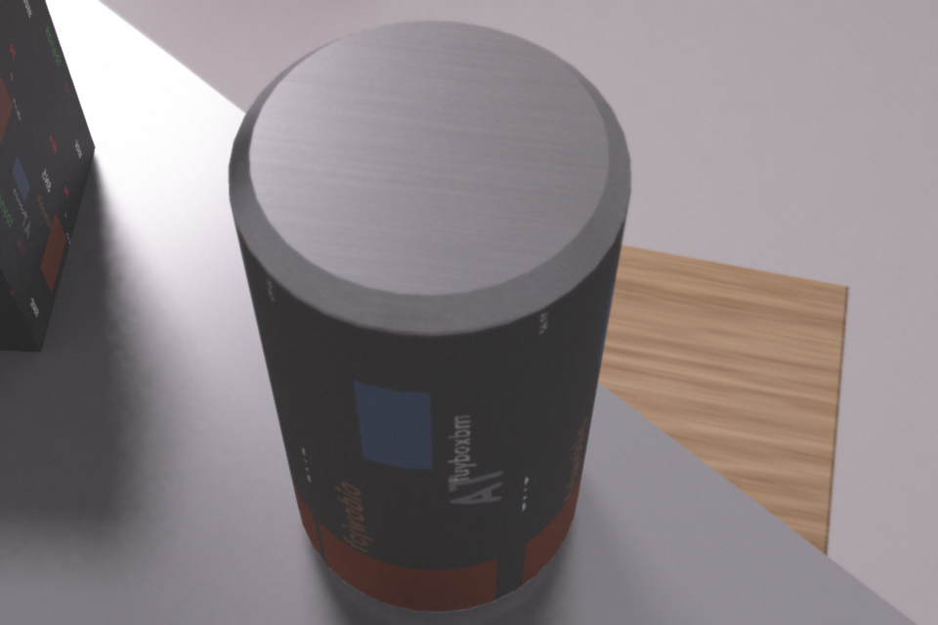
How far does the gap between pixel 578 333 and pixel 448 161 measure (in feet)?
0.117

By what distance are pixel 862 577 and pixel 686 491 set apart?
130.8 centimetres

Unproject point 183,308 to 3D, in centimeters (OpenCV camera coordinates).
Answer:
(-7.4, -0.1, 34.5)

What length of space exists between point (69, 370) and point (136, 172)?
0.212ft

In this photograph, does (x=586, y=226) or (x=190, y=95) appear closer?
(x=586, y=226)

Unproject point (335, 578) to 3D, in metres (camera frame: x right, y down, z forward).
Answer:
(-0.030, 0.061, 0.304)

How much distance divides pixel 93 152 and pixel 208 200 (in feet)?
0.121

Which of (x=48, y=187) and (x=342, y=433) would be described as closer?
(x=342, y=433)

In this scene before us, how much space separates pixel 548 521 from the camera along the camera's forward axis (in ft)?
0.919

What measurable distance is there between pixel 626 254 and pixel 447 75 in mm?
489

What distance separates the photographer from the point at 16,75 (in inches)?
12.23

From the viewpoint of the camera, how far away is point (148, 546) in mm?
308

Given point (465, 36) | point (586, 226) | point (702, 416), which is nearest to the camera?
point (586, 226)

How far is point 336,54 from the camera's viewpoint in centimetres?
22.7

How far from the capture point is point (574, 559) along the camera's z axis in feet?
1.008

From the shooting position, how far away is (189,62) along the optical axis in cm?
197.7

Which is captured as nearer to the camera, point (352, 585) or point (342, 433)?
point (342, 433)

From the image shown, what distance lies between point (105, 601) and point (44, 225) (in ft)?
0.316

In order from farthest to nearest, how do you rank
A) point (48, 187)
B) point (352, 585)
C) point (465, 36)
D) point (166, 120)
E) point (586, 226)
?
point (166, 120)
point (48, 187)
point (352, 585)
point (465, 36)
point (586, 226)

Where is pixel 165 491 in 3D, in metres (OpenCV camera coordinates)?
(-0.072, 0.042, 0.316)

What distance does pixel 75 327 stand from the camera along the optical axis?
0.341 m

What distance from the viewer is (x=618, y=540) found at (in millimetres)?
310

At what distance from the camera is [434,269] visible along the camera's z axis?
202 mm
